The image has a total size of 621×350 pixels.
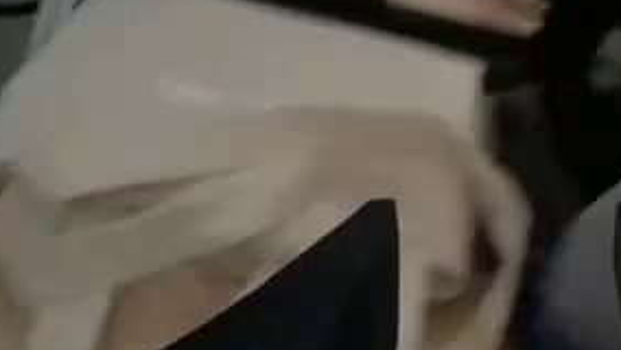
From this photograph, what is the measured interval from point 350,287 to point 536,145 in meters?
0.35

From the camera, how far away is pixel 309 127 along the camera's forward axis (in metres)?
0.43

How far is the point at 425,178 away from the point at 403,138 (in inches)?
1.22

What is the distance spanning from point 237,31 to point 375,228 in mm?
443

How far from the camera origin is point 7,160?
40.8 cm

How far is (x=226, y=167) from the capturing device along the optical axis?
0.41m

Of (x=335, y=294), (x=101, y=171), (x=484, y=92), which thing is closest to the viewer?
(x=335, y=294)

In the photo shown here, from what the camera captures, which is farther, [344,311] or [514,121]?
[514,121]

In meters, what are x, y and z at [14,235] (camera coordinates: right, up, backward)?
(-0.142, -0.028, -0.384)

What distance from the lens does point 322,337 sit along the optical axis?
0.07 meters

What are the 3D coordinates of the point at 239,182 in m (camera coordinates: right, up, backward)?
(-0.036, -0.003, -0.400)

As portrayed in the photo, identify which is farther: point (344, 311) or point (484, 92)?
point (484, 92)

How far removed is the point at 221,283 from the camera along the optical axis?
0.41 meters

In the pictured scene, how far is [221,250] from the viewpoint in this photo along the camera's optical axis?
392mm

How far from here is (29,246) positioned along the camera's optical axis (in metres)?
0.38

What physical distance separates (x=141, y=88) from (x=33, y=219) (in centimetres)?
10.9

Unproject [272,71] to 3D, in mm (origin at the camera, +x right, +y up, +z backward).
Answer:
(-24, 71, -488)

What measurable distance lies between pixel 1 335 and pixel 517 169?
0.937 ft

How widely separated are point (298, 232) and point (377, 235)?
1.008 feet

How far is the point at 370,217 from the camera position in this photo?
0.10 meters

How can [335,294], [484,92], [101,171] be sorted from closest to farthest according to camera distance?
[335,294] → [101,171] → [484,92]

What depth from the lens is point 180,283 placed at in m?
0.40
